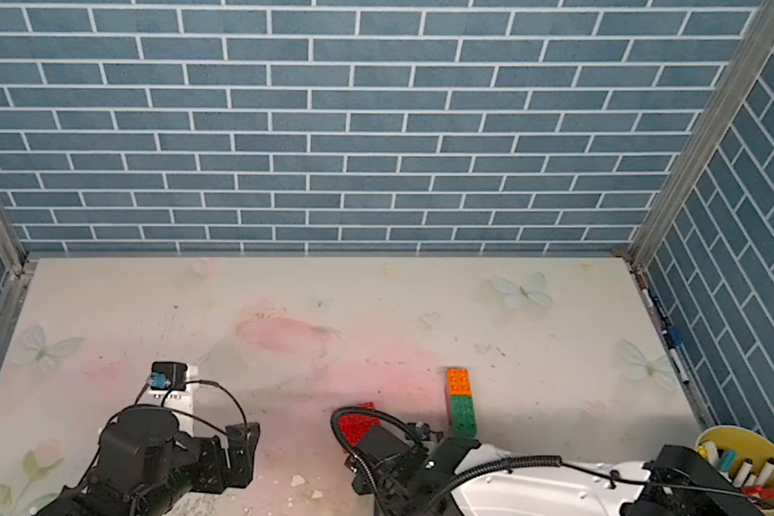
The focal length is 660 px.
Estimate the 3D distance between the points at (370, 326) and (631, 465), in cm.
63.4
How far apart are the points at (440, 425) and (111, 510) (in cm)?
56.1
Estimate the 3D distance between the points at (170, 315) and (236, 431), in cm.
48.6
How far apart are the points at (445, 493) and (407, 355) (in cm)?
48.5
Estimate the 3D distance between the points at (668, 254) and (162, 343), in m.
0.925
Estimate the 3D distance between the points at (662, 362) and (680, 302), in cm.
14.1
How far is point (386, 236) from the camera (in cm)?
124.9
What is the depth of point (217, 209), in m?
1.186
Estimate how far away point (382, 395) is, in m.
1.049
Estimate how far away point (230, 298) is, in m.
1.171
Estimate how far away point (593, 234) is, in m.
1.243
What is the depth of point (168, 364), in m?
0.694
